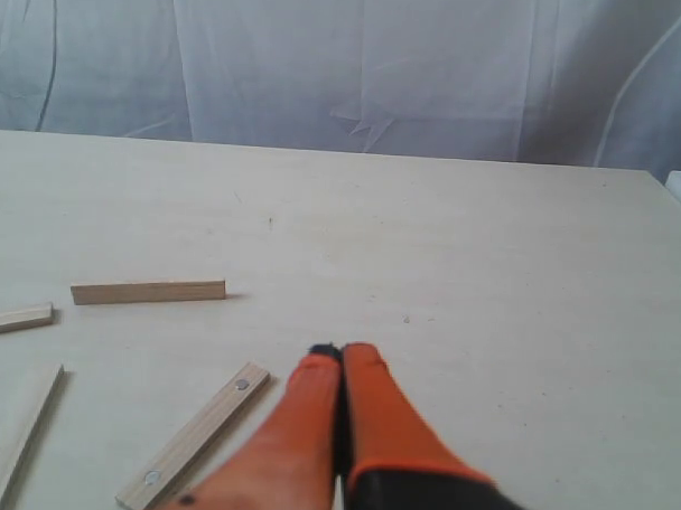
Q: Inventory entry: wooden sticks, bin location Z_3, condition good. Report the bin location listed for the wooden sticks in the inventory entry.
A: The bin location listed for the wooden sticks is Z_3.
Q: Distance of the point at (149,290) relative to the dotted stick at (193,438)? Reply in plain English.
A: About 141 mm apart.
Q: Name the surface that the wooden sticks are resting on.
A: On the pale tabletop
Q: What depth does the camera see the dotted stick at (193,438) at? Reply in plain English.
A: It's roughly 321 mm from the lens.
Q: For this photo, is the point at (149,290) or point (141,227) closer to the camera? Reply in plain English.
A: The point at (149,290) sits closer.
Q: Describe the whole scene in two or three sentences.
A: An orange and black gripper reaches over a pale tabletop. Four wooden sticks lie on the left side of the table, and the rest of its surface is mostly clear. A whitish-grey sheet hangs behind the table.
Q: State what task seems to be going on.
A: The gripper seems to be getting ready to pick up or arrange the wooden sticks.
